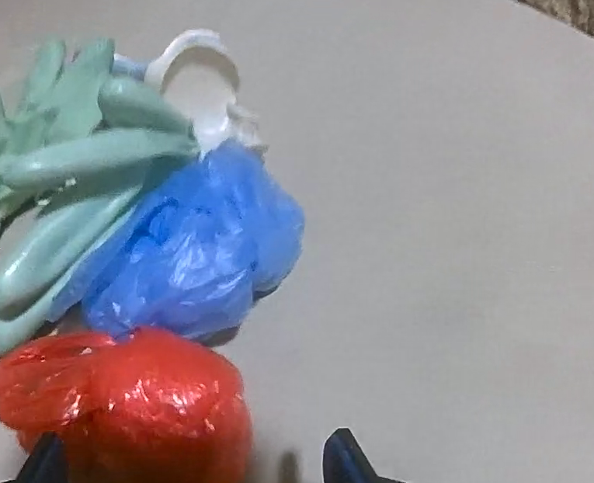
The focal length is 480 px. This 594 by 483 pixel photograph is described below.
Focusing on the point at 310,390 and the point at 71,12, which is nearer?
the point at 310,390

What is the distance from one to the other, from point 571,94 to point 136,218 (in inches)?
12.98

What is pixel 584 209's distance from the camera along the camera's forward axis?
23.4cm

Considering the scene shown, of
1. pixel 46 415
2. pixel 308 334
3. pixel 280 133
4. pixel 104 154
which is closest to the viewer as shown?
pixel 46 415

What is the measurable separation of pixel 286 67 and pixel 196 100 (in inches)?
3.24

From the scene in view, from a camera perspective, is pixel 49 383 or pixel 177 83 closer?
pixel 49 383

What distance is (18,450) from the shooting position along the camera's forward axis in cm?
13.8

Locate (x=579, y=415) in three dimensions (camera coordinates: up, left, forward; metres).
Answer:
(-0.063, -0.119, 0.160)

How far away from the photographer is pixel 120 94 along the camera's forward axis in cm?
15.9

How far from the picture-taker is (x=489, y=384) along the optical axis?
0.168 m

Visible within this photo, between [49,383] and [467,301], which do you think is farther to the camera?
[467,301]

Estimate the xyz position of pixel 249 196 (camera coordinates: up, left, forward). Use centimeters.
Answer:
(1.6, 1.6, 16.3)

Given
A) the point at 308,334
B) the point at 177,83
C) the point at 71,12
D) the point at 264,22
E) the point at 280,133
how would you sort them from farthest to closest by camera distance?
1. the point at 71,12
2. the point at 264,22
3. the point at 280,133
4. the point at 177,83
5. the point at 308,334

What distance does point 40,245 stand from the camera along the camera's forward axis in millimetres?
151

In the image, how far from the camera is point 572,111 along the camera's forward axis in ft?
0.974

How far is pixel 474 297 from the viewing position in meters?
0.192

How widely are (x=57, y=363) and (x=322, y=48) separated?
0.884 ft

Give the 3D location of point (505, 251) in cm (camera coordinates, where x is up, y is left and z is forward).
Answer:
(-0.1, -9.8, 20.9)

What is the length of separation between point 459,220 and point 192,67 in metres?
0.148

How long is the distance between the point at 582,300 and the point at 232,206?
165 mm

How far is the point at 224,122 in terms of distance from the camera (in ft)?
0.694

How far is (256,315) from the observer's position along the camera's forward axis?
181 mm

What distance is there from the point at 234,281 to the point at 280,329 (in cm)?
3.8
